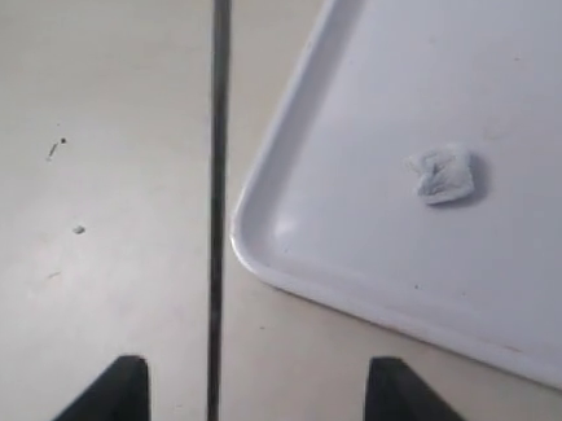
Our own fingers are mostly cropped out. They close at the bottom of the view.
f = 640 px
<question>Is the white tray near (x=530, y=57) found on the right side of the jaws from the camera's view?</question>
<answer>yep</answer>
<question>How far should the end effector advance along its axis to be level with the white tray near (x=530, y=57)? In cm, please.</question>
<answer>19.3</answer>
